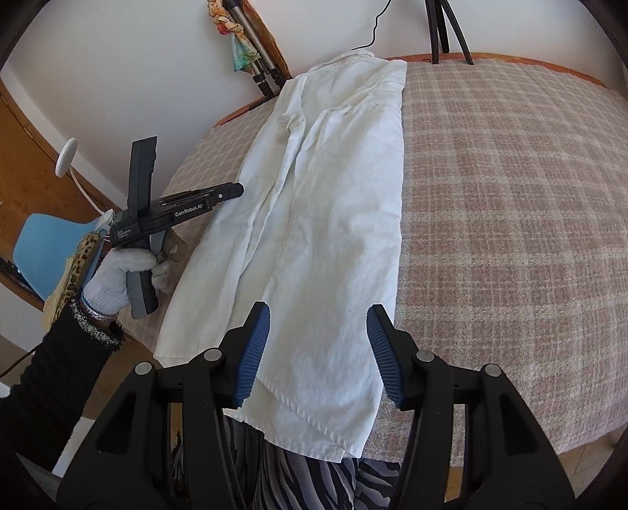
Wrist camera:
Input: Along the camera's viewing axis, how much farther is the surface at column 143, row 84 than the checked blanket seen at column 511, row 196?
Output: 38.4 centimeters
Input: Estimate, in the real 3D scene, the distance from the checked blanket seen at column 511, row 196 to the shirt seen at column 326, row 219.
Output: 16.6 centimeters
Input: The surface at column 500, row 109 and the surface at column 186, row 77: which one is nearer to the camera?
Output: the surface at column 500, row 109
Input: How far off is the shirt seen at column 326, row 219 from whoever took this picture?
Output: 20.9 centimeters
Input: How far apart are the surface at column 287, row 286 and the surface at column 388, row 58 in real space, point to point?
Output: 53.7 centimeters
Input: Which object has the greater depth, the surface at column 388, row 58 or the surface at column 276, row 295?
Output: the surface at column 388, row 58
